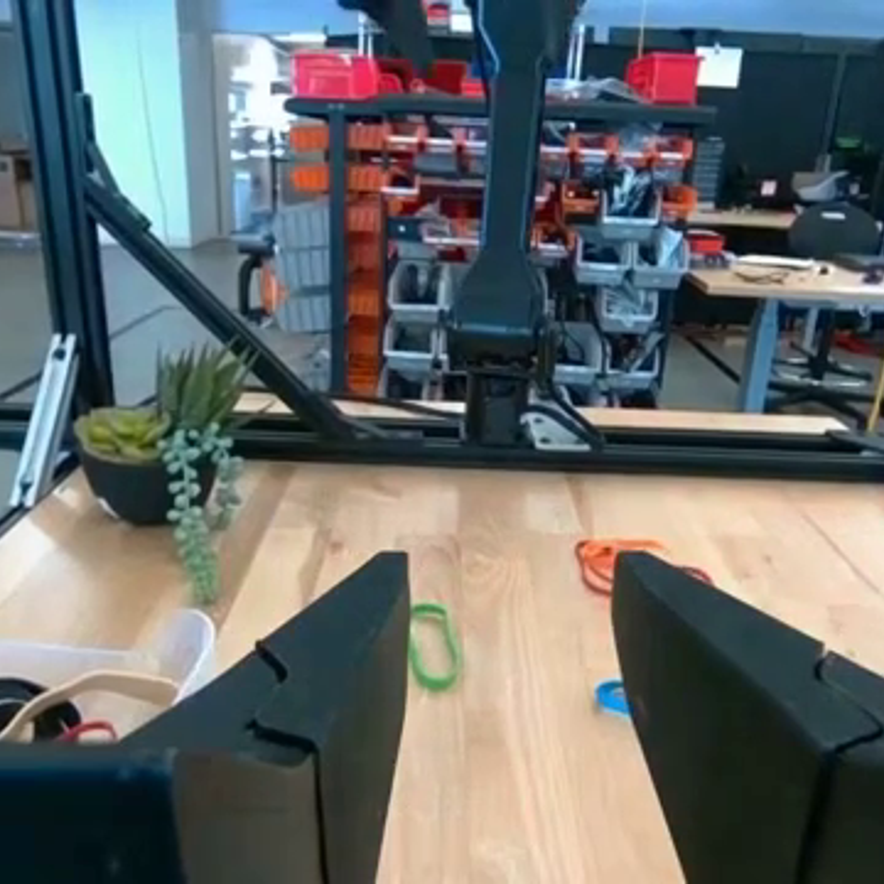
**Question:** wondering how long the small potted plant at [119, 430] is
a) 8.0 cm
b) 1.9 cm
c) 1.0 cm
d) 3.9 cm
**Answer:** a

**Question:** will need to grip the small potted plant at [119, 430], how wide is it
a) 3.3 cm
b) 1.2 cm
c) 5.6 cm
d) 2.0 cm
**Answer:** c

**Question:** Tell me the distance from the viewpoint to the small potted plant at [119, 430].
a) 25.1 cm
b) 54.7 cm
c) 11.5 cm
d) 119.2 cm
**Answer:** b

